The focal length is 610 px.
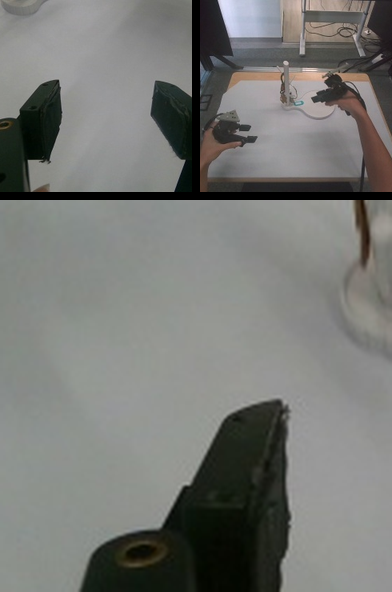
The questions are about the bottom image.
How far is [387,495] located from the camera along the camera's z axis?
254mm

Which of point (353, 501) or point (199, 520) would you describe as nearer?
point (199, 520)

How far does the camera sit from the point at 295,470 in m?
0.276

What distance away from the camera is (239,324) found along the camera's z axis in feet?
1.059

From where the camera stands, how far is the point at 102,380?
1.111 ft

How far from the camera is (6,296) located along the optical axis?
0.391m

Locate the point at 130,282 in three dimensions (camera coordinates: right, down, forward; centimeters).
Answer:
(-3.4, -6.4, 36.3)

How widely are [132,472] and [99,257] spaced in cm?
14.1

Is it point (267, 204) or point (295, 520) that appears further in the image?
point (267, 204)

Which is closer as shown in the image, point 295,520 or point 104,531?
point 295,520

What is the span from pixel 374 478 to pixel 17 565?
0.170 metres

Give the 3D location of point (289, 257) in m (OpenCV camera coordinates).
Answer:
(0.051, -0.075, 0.330)

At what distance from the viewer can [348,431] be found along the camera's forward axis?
0.898 feet

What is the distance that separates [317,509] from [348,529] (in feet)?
0.054

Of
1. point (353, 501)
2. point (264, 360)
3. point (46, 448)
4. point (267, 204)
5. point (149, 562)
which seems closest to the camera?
point (149, 562)

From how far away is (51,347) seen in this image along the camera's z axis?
36.1 cm

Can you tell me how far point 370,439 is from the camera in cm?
26.8

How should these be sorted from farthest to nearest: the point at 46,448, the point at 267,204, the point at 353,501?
the point at 267,204
the point at 46,448
the point at 353,501

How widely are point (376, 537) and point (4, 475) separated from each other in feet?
0.624

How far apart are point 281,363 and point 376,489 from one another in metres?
0.082

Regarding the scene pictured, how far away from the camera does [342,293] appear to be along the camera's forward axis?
29.4cm

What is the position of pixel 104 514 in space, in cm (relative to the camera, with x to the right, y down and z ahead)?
(-4.0, 5.6, 30.2)

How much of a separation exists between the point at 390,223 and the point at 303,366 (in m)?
0.087
